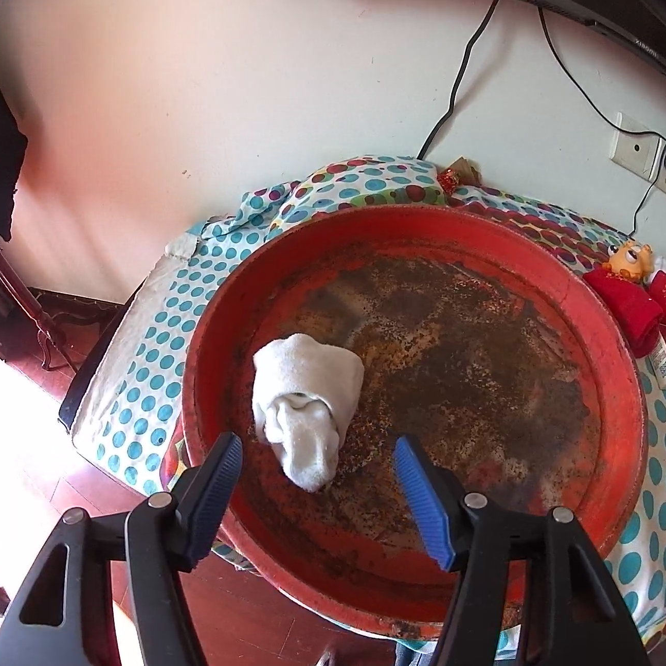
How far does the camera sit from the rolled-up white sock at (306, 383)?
About 0.151 m.

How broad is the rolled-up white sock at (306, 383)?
About 0.051 m.

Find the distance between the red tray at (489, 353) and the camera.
About 0.206 m.

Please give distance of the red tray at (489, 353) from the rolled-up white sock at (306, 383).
About 0.143 m.

